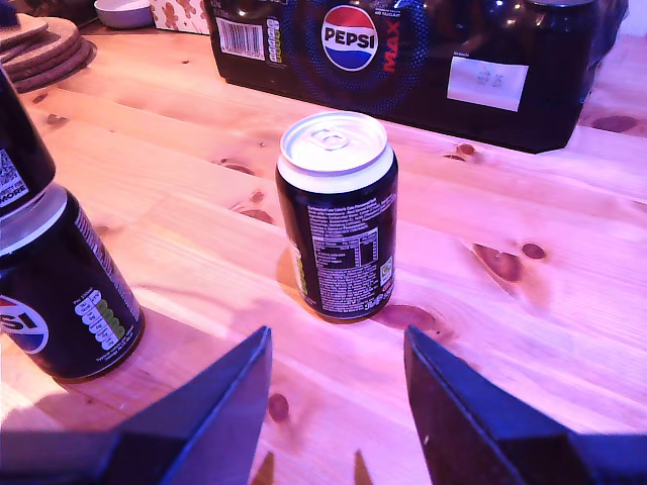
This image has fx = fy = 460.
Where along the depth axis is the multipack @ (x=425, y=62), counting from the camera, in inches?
15.5
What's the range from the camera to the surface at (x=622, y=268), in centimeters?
30.1
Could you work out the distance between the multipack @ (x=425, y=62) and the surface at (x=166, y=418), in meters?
0.381
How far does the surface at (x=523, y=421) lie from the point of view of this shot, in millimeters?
82
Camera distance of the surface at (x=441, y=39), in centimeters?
37.8
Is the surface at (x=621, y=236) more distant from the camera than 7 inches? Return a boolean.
true
